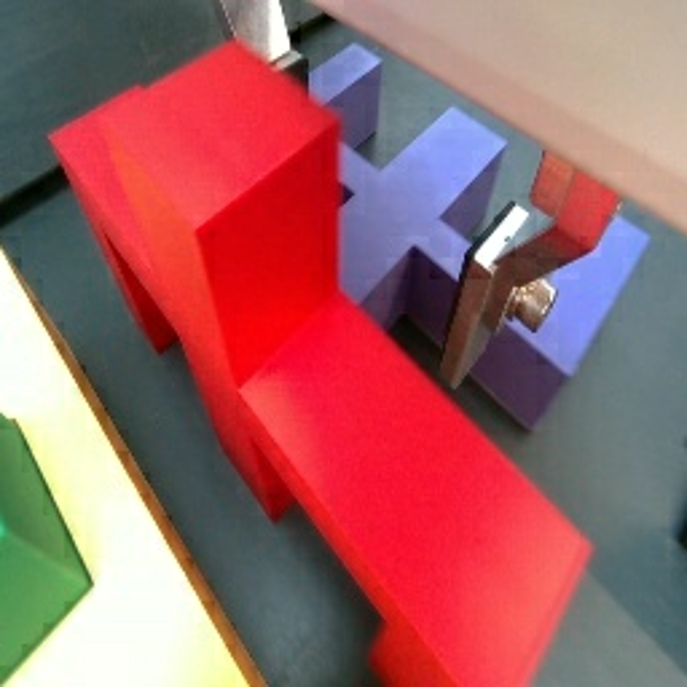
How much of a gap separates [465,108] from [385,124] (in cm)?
5.1

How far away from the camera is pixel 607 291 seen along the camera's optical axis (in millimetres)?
149

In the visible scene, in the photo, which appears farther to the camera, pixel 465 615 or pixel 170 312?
pixel 170 312

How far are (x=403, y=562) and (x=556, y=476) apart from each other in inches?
4.09

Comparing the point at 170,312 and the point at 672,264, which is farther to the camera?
the point at 672,264

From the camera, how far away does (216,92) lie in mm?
75

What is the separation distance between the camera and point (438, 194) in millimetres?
170

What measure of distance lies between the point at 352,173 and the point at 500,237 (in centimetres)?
8.0

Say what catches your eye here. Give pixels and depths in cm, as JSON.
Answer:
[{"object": "red cross-shaped block", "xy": [283, 379], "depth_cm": 8.8}]

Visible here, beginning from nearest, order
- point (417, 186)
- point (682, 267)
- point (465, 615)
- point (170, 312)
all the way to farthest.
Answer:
point (465, 615)
point (170, 312)
point (417, 186)
point (682, 267)

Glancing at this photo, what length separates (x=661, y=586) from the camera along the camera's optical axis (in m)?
0.14

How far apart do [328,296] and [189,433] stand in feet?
0.28

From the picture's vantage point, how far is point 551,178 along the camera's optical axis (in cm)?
10.0

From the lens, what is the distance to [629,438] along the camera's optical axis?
6.18 inches

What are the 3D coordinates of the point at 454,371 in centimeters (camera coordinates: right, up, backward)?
(3.9, -0.6, -13.8)

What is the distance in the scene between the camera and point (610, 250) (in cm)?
15.7

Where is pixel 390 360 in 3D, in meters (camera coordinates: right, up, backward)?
(0.012, -0.002, -0.090)

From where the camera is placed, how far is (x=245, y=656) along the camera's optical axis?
0.359 ft
